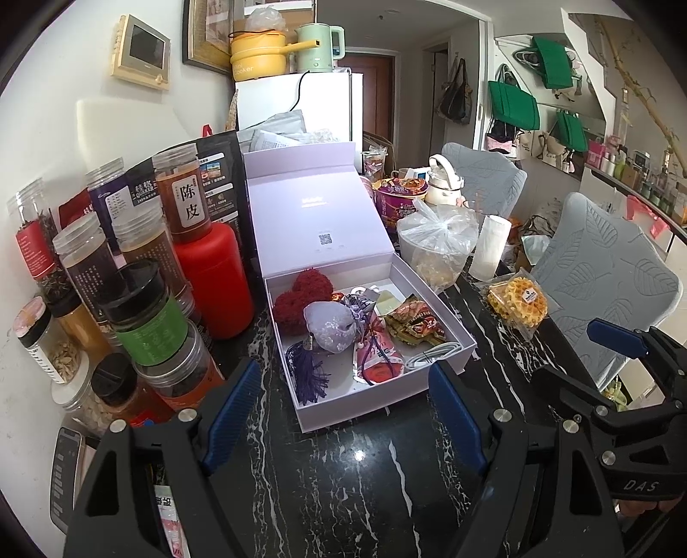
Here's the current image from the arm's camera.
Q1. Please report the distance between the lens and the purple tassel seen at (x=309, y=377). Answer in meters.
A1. 0.301 m.

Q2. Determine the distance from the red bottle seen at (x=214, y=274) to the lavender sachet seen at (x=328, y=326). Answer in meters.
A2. 0.157 m.

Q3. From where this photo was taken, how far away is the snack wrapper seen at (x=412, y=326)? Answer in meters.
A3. 0.327 m.

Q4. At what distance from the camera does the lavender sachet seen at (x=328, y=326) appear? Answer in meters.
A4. 0.278 m.

